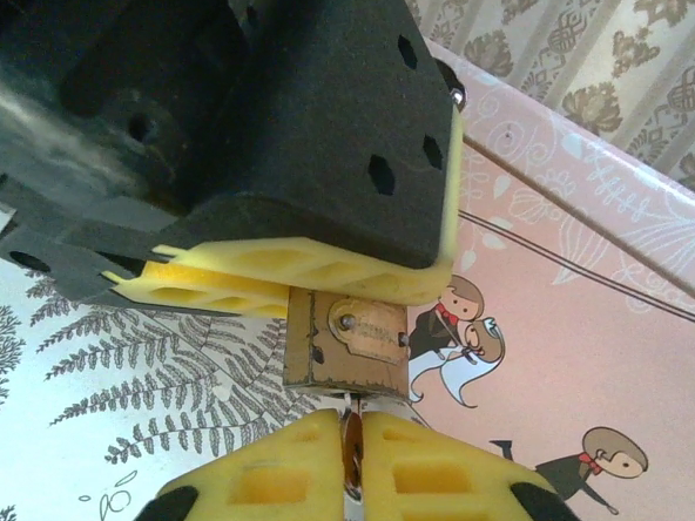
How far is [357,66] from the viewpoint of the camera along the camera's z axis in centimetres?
6.1

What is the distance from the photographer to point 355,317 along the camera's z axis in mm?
86

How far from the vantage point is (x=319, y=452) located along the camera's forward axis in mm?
73

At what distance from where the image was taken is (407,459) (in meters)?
0.07

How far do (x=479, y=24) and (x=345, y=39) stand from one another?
0.59 meters

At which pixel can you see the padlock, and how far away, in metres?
[349,346], 0.083 metres

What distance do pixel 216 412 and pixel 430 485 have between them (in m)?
0.11

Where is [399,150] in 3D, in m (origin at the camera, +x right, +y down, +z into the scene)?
(0.007, -0.016, 0.065)

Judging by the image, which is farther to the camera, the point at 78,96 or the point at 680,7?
the point at 680,7

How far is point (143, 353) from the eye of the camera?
0.17 meters

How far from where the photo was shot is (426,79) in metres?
0.08

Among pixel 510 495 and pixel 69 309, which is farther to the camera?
pixel 69 309

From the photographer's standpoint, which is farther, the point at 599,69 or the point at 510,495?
the point at 599,69

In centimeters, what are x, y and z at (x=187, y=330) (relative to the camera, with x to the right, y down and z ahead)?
(-6.6, 2.9, 18.8)

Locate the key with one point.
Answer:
(351,447)

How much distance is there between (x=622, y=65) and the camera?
1.610 feet

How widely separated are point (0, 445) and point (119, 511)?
4.3cm

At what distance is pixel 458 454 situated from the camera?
71mm

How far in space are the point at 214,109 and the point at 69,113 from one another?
0.02 meters
